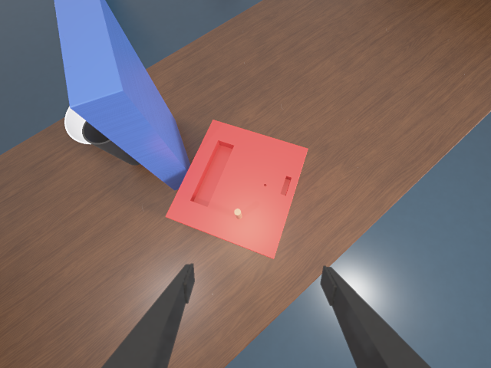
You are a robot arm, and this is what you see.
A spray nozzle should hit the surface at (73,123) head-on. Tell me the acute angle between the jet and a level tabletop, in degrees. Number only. 33
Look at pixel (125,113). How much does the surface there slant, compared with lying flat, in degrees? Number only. 90
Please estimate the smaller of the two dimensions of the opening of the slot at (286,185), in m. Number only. 0.01
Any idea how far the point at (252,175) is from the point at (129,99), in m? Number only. 0.21
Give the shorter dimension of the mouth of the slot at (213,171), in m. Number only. 0.03
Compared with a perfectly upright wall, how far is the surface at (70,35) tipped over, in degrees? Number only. 90
